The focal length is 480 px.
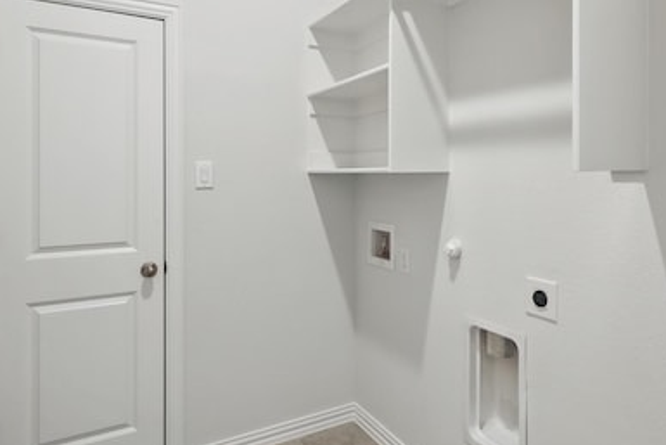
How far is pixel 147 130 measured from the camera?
215cm

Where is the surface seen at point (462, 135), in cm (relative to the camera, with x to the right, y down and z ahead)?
(50, -33, 177)

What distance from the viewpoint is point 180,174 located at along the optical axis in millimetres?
2220

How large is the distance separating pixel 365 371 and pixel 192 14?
6.36 feet

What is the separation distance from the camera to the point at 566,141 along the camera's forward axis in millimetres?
1356

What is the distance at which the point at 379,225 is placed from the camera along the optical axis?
237 centimetres

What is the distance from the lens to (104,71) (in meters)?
2.07

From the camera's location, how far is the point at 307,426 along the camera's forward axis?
261cm

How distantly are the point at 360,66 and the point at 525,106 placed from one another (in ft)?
3.84

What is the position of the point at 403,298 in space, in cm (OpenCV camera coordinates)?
(34, 34, 223)

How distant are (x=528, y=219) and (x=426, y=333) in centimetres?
79

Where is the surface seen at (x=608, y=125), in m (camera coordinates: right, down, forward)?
(0.65, -0.23, 1.06)

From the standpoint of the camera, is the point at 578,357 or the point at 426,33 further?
the point at 426,33

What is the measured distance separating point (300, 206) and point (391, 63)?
100 cm

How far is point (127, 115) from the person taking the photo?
6.96ft

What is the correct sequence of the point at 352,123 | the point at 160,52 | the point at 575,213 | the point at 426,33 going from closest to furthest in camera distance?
1. the point at 575,213
2. the point at 426,33
3. the point at 160,52
4. the point at 352,123

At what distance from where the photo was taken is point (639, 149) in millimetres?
1114

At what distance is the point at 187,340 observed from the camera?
234 cm

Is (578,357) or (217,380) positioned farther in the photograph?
(217,380)

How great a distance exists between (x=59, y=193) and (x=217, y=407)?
3.88 ft

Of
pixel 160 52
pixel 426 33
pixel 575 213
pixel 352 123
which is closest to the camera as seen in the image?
pixel 575 213

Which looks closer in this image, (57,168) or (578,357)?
(578,357)

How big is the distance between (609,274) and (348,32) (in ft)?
5.84
